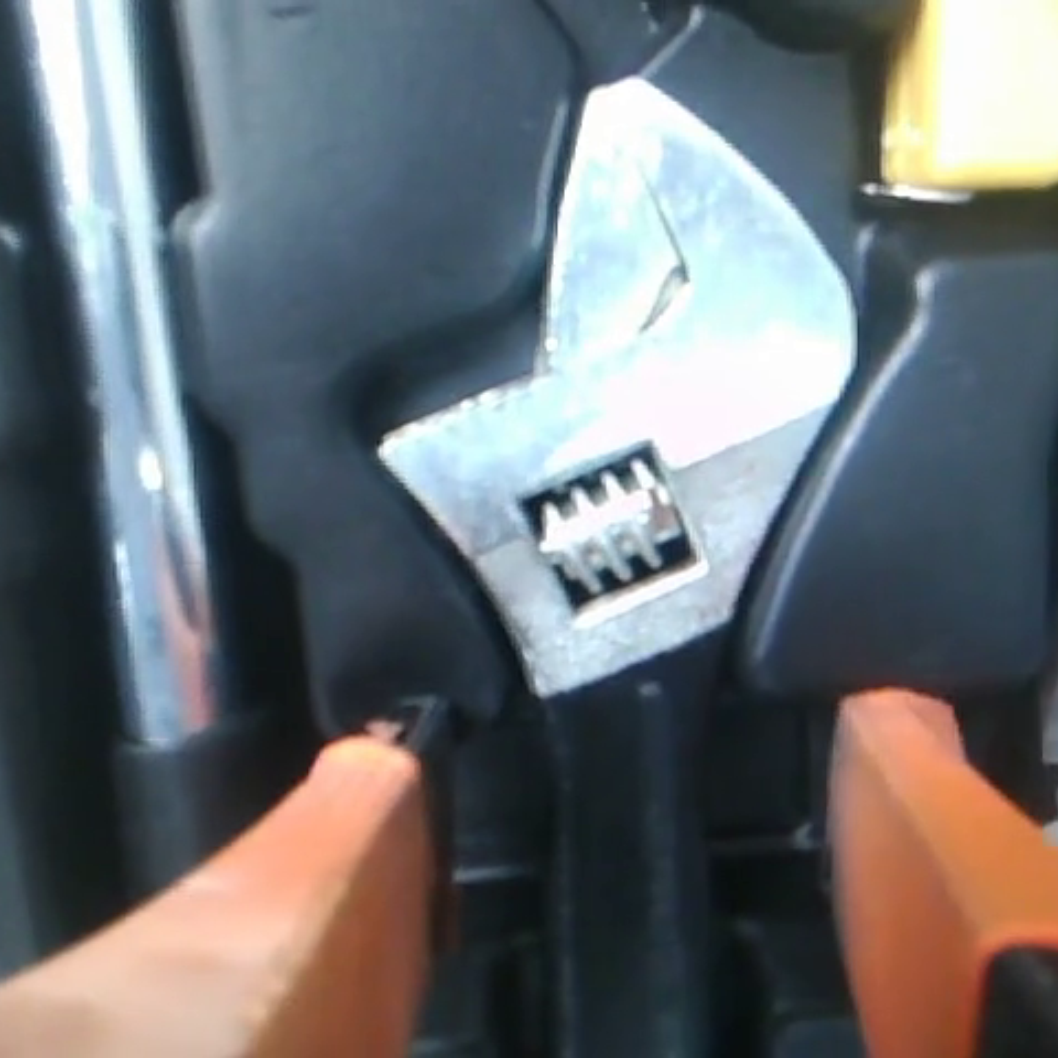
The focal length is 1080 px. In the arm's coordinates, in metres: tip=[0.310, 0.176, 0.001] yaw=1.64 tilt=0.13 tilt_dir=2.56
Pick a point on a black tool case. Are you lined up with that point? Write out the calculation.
Black tool case: at (369, 153)
Where the gripper would land: (645, 762)
Gap right in the picture ≈ -0.027 m
Gap up in the picture ≈ 0.064 m
Picture right, in the arm's axes = (cos(yaw), sin(yaw)) = (cos(1.64), sin(1.64)) = (-0.069, 0.998)
Picture up, in the arm's axes = (-sin(yaw), cos(yaw)) = (-0.998, -0.069)
Move = gap right × picture right + gap up × picture up = -0.027 × (-0.069, 0.998) + 0.064 × (-0.998, -0.069) = (-0.062, -0.031) m
Target = tip + move = (0.310, 0.176) + (-0.062, -0.031) = (0.248, 0.145) m
Length of the move = √((-0.062)² + (-0.031)²) = 0.069 m
Lined up (within 0.02 m)? 0.069 ≥ 0.02, so no
